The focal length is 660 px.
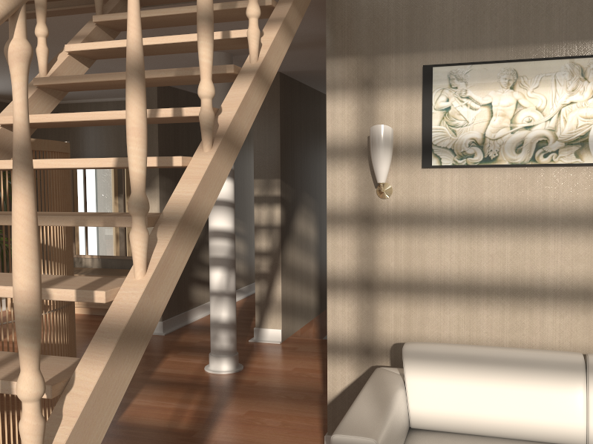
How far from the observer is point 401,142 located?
3.23 meters

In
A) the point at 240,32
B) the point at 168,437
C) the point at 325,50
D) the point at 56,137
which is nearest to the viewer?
the point at 240,32

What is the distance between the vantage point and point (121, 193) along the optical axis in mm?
7484

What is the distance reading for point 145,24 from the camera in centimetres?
304

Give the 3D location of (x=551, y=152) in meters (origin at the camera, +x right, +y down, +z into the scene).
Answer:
(1.16, -0.32, 3.02)

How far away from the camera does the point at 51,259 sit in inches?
118

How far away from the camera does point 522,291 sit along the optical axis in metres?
3.11

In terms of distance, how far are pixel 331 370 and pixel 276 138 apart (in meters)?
2.84

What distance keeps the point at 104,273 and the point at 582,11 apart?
5590 mm

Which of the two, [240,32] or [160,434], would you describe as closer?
[240,32]

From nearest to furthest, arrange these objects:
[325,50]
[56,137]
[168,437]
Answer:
[168,437] < [325,50] < [56,137]

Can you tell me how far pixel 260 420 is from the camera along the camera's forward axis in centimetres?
397

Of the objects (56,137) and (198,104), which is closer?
(198,104)

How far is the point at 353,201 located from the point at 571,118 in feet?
3.50

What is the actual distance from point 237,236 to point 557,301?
17.5ft

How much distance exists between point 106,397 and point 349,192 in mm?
2048

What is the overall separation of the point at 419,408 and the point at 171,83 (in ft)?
5.52

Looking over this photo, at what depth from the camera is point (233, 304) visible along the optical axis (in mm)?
5000

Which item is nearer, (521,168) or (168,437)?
(521,168)

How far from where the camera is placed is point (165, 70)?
242 cm

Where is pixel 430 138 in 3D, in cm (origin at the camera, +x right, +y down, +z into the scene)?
(64, -40, 317)

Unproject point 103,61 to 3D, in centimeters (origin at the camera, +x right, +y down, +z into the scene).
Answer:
(-152, -127, 519)

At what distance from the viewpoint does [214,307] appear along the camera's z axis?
497 centimetres
